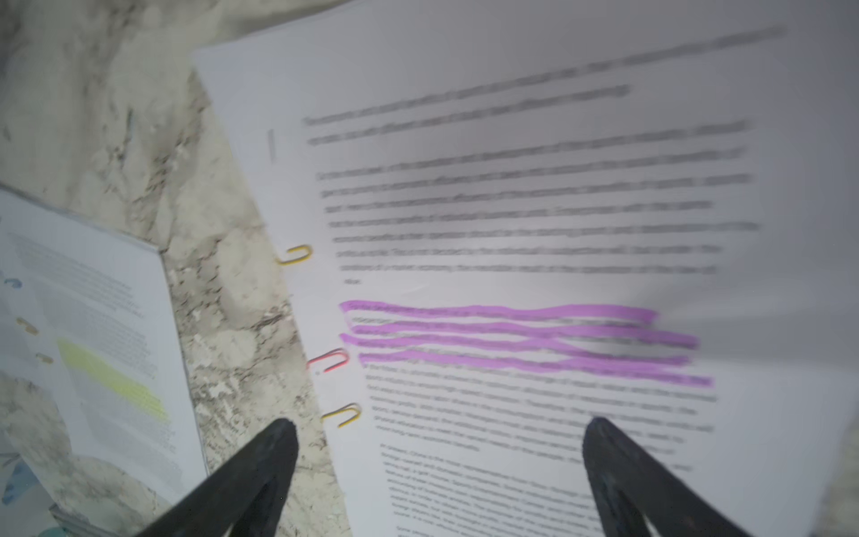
Operator: how much left or right till im lined up with the yellow paperclip seen at (353, 407)
Robot: Left by 4.5 centimetres
Operator: how much further forward from the fingertips to the yellow paperclip seen at (353, 407)
Robot: Approximately 5.5 centimetres
